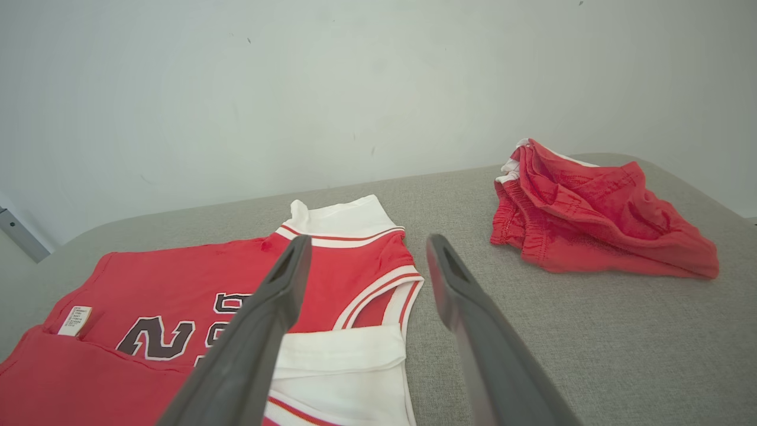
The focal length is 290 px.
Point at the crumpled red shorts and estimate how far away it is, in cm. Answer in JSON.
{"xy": [591, 218], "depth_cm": 22.5}
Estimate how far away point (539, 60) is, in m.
0.489
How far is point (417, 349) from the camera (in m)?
0.218
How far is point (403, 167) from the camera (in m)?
0.614
